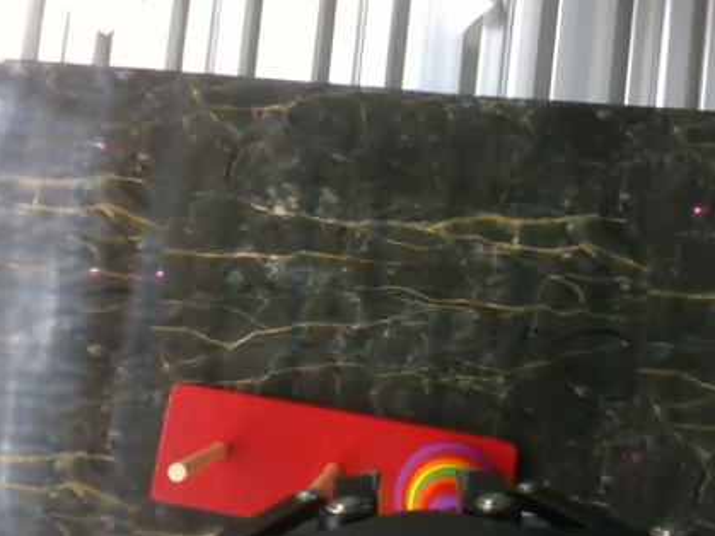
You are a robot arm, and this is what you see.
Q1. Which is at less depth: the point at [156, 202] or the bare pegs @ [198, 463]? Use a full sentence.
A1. Looking at the point at [156, 202] and the bare pegs @ [198, 463], what sits nearer the lens is the bare pegs @ [198, 463].

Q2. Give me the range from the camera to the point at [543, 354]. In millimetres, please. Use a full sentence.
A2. The distance from the camera to the point at [543, 354] is 395 millimetres.

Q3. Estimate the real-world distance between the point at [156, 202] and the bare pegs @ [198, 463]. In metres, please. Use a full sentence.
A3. In the real scene, the point at [156, 202] and the bare pegs @ [198, 463] are separated by 0.145 metres, point to point.

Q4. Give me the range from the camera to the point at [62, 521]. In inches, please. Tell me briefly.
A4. The depth of the point at [62, 521] is 16.6 inches.

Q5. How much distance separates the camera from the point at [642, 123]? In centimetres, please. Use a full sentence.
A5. The estimated depth of the point at [642, 123] from the camera is 39.7 centimetres.

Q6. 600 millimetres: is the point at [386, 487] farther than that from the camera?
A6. no

